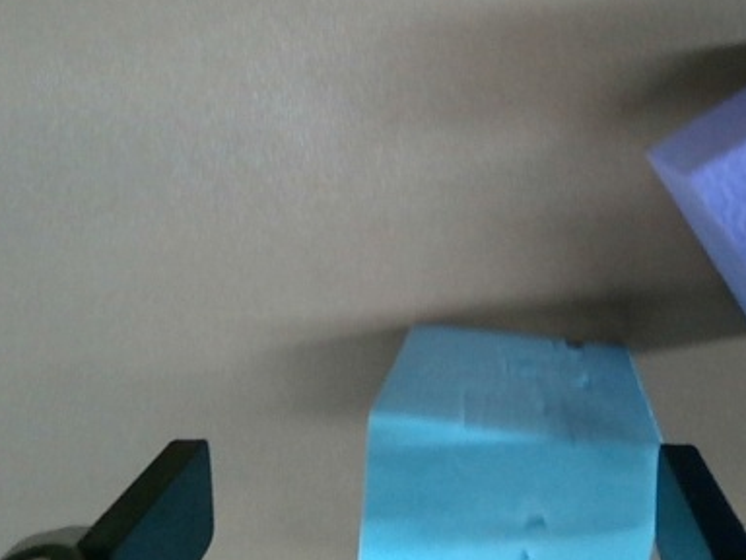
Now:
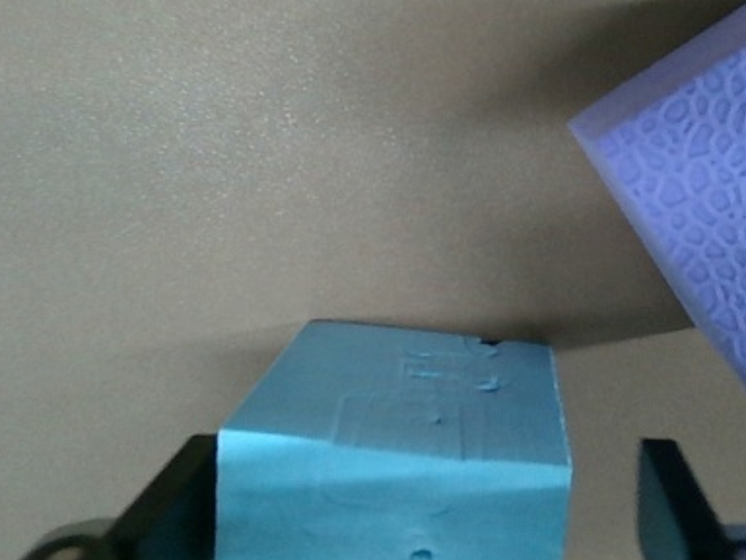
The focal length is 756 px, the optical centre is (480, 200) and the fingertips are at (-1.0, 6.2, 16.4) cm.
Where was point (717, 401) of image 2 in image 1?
out of view
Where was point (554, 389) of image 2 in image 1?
[638, 385]
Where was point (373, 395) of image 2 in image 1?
[487, 389]
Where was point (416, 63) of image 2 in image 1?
[486, 82]
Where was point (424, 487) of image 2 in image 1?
[539, 463]
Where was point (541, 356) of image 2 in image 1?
[621, 357]
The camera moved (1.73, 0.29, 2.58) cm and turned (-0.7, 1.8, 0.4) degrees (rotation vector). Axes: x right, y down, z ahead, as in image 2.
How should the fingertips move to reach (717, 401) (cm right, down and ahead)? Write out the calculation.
Match in image 1: out of view, so can't triangulate
Estimated depth ≈ 18.6 cm
Right of the camera = (x - centre x) · depth / focal length = (717 - 480) · 18.6 / 756 = 5.8 cm
Down from the camera = (y - centre y) · depth / focal length = (401 - 200) · 18.6 / 756 = 4.9 cm
From the fingertips = (right, down, depth) - fingertips = (5.8, 4.9, 18.6) - (-1.0, 6.2, 16.4) = (6.8, -1.3, 2.2) cm
If I closed now, would that point be between the fingertips? no
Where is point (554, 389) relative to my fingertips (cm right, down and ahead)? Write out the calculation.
Match in image 1: (638, 385)
Lens distortion: small
With the camera's turn undone = (638, 385) rotated by (0.7, -1.8, -0.4) degrees = (614, 373)
Parallax in x = 614 - 554 = 60 px
Pixels from centre = 614 - 480 = 134 px
Depth = (focal length · move right - pixels from centre · move ahead) / parallax = (756 · 1.73 - 134 · 2.58) / 60 = (1307.88 - 345.72) / 60 = 962.16 / 60 = 16.0 cm
Right of the camera = (x - centre x) · depth / focal length = (554 - 480) · 16.0 / 756 = 1.6 cm
Down from the camera = (y - centre y) · depth / focal length = (389 - 200) · 16.0 / 756 = 4.0 cm
From the fingertips = (right, down, depth) - fingertips = (1.6, 4.0, 16.0) - (-1.0, 6.2, 16.4) = (2.6, -2.2, -0.4) cm
If I closed now, would that point be between the fingertips? no
